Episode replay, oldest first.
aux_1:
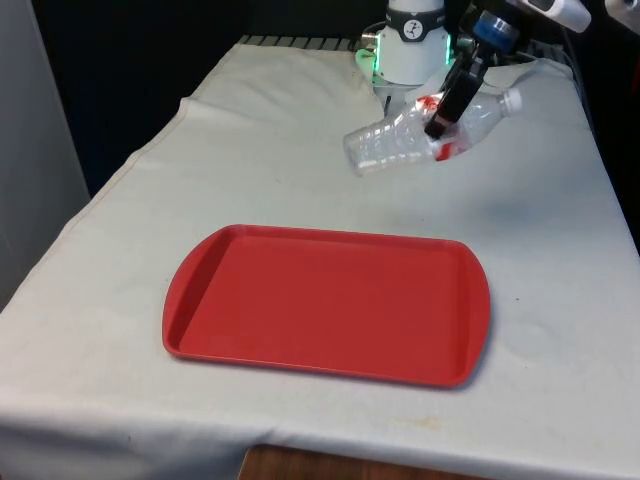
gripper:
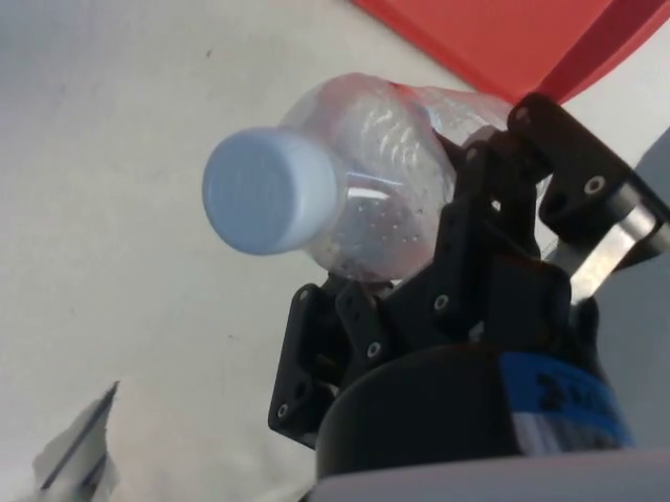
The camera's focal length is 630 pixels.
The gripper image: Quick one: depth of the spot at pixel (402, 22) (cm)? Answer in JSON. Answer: {"estimate_cm": 40.8}
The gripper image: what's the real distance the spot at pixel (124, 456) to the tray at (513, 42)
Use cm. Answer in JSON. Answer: {"estimate_cm": 51.8}
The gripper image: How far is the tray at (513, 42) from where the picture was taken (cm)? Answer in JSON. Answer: {"estimate_cm": 47.4}
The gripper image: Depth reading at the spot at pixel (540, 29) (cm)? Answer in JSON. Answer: {"estimate_cm": 47.9}
